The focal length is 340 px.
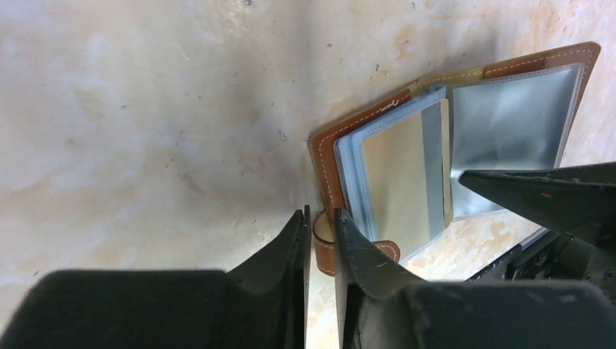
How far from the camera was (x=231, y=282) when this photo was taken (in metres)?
0.037

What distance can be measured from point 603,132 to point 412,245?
319 millimetres

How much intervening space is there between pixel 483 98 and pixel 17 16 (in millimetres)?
183

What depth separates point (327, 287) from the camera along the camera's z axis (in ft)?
0.622

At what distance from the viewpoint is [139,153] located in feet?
0.362

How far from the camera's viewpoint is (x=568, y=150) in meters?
0.314

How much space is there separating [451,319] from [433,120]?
15.2 cm

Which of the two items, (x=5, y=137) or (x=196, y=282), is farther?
(x=5, y=137)

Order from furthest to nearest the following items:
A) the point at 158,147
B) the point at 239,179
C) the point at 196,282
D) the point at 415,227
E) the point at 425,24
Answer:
1. the point at 415,227
2. the point at 425,24
3. the point at 239,179
4. the point at 158,147
5. the point at 196,282

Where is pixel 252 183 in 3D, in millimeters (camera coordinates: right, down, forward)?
(-22, 3, 138)

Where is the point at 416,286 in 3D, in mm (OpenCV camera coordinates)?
(11, 11, 33)

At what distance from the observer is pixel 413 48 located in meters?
0.157

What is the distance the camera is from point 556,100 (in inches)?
6.51

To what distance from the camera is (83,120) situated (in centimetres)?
9.9

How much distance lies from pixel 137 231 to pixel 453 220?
7.32 inches

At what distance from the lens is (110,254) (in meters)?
0.118

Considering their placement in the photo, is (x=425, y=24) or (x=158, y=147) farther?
(x=425, y=24)

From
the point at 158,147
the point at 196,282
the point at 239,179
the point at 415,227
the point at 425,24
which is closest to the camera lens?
the point at 196,282

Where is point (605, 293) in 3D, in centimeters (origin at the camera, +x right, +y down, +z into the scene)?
(14.2, 5.6, 15.4)

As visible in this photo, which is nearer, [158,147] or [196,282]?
[196,282]

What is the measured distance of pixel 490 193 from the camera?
0.188 meters

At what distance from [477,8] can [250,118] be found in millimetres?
136

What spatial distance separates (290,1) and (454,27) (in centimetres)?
9.5
